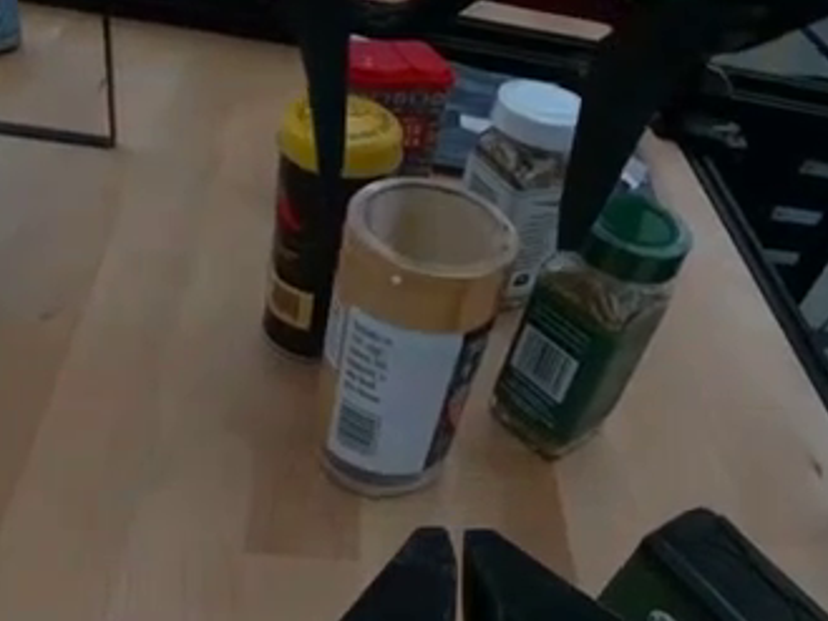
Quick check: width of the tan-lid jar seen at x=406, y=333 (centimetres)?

5.4 cm

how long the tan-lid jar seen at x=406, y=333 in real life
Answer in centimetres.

12.0 cm

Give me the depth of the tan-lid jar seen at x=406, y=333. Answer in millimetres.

267 mm

